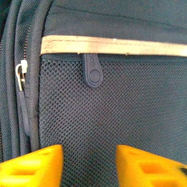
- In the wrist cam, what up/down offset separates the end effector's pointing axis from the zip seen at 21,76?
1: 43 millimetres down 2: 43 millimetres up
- 2: 43 millimetres up
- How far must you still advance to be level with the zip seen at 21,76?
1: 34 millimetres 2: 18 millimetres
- 2: 18 millimetres
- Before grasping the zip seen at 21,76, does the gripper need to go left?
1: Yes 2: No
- 1: Yes
